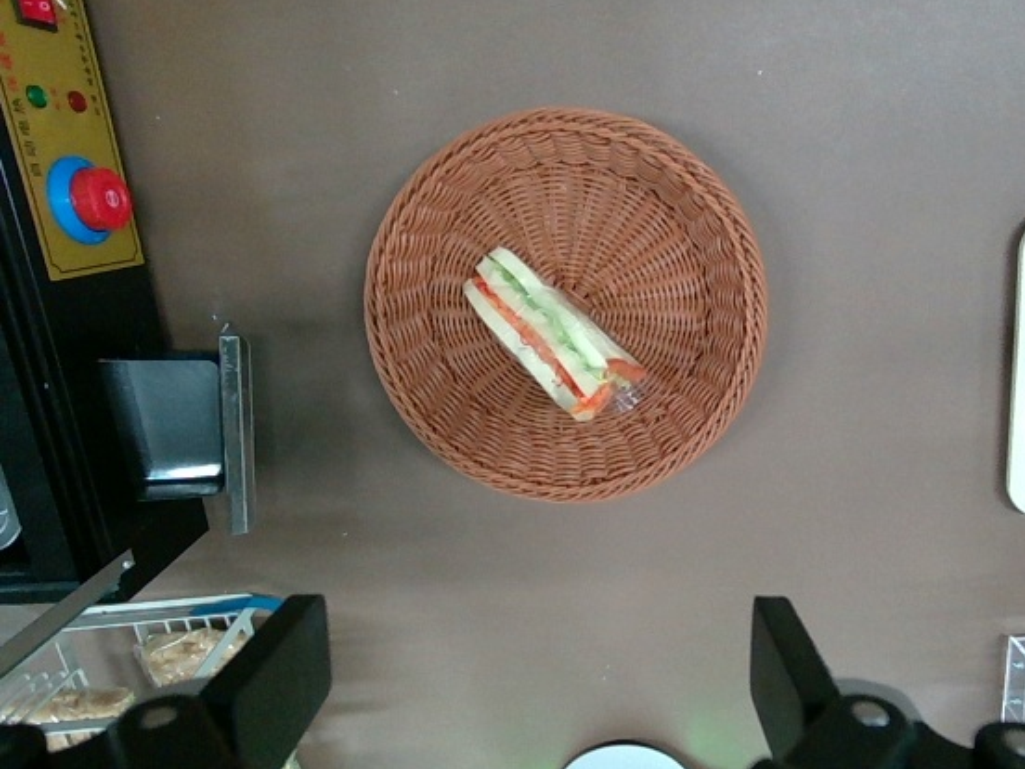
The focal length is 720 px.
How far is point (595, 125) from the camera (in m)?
0.48
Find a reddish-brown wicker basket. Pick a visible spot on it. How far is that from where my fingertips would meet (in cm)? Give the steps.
Where the fingertips would meet: at (545, 608), depth ≈ 16.3 cm
Reddish-brown wicker basket: at (596, 195), depth ≈ 53.8 cm
Ahead = object depth − fingertip depth = 53.8 − 16.3 = 37.5 cm
Right of the fingertips ≈ 1.0 cm
Down from the fingertips ≈ -18.8 cm
Distance = √(ahead² + right² + down²) = √(37.5² + 1.0² + (-18.8)²) = 42.0 cm
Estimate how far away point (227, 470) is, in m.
0.53
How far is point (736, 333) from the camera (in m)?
0.54
